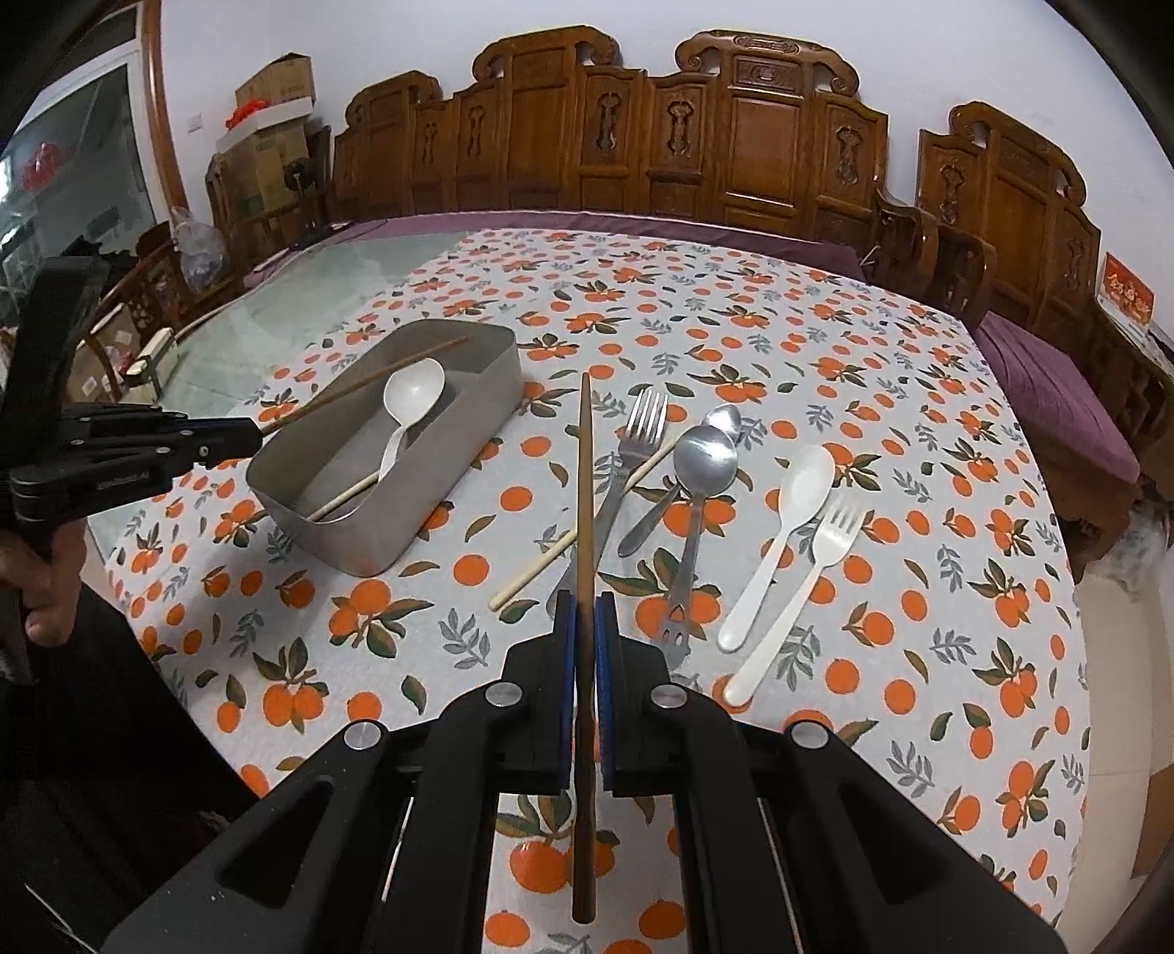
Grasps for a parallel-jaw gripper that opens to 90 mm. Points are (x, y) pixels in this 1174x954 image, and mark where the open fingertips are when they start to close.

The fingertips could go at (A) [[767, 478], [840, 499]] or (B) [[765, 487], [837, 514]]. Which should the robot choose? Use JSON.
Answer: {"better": "A", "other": "blocked"}

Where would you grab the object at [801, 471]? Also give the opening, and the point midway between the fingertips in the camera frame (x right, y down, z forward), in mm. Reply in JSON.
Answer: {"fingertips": [[772, 479], [834, 506]], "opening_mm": 46, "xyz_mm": [144, -2, 272]}

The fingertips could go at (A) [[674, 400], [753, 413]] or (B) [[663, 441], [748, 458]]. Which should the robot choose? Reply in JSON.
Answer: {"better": "B", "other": "misses"}

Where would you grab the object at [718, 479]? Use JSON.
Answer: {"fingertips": [[662, 443], [751, 460]]}

